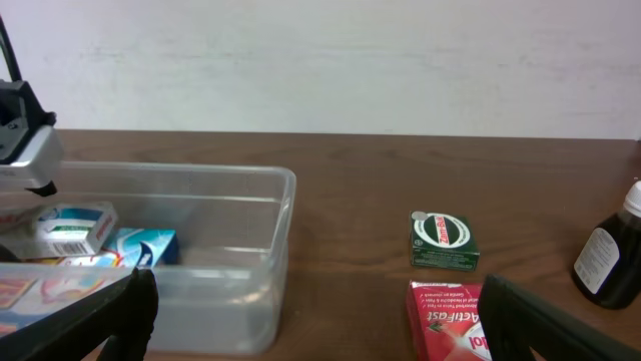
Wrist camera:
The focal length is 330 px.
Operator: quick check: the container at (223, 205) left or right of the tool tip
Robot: left
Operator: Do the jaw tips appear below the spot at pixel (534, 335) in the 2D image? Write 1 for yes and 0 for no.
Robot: 0
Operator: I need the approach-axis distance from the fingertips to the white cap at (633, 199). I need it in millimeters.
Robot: around 154 millimeters
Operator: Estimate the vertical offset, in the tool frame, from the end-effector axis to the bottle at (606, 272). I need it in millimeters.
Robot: down: 113 millimeters
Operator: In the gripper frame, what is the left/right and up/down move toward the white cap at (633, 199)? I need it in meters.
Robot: right: 0.247 meters, then down: 0.048 meters
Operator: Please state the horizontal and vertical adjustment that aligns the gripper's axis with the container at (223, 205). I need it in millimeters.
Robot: left: 91 millimeters, then down: 80 millimeters
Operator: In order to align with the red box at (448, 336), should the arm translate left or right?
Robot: right
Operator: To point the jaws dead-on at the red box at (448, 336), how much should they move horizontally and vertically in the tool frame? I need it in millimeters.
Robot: right: 90 millimeters, then down: 121 millimeters
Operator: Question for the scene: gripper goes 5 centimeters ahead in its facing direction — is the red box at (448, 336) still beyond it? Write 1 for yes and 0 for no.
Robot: 1
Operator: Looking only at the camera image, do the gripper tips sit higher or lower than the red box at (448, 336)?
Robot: higher
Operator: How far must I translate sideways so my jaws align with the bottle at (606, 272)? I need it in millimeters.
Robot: right: 243 millimeters
